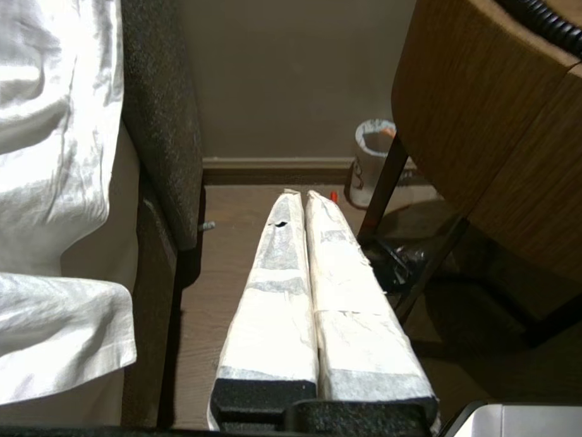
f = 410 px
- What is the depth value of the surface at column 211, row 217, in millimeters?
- 930 mm
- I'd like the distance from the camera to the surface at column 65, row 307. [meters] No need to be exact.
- 0.22 m
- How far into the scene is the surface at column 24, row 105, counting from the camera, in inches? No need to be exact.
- 10 in
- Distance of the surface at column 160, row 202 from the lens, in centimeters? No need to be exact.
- 59 cm
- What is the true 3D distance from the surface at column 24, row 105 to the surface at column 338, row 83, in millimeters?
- 603 mm
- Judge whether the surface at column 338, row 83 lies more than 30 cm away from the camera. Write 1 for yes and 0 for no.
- 1
